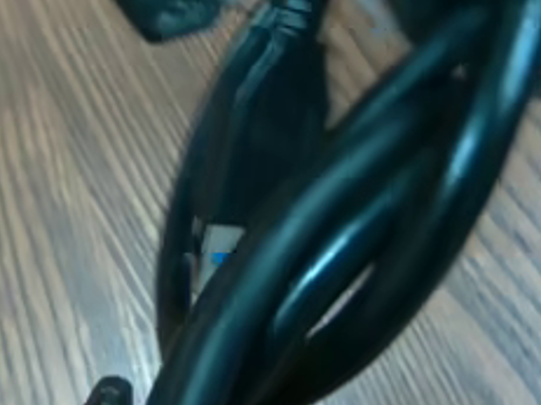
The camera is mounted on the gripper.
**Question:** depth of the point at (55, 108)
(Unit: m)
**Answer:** 0.297

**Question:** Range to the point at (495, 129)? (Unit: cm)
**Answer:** 7.2

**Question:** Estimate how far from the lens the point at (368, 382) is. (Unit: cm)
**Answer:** 25.1

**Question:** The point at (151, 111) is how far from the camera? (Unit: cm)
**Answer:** 28.9

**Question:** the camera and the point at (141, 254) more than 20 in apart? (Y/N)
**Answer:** N

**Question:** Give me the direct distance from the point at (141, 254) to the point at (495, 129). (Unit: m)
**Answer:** 0.216

